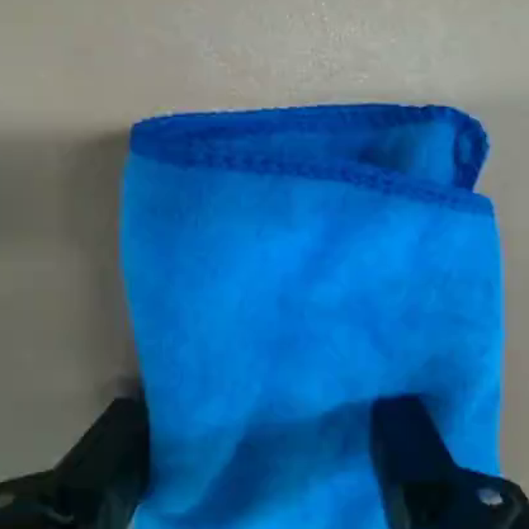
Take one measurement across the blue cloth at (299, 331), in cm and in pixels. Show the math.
Physical size ~ 10.1 cm
Endpoints: (136, 337), (501, 324)
Apparent size = sqrt((501 - 136)**2 + (337 - 324)**2) = 365 px
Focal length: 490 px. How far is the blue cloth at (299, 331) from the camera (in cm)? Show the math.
Distance from the camera = focal length * physical size / apparent size = 490 * 10.1 / 365 = 13.6 cm
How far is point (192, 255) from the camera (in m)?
0.119
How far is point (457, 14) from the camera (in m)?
0.149
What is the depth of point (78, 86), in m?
0.132
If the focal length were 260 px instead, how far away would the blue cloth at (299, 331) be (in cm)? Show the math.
Distance from the camera = focal length * physical size / apparent size = 260 * 10.1 / 365 = 7.2 cm
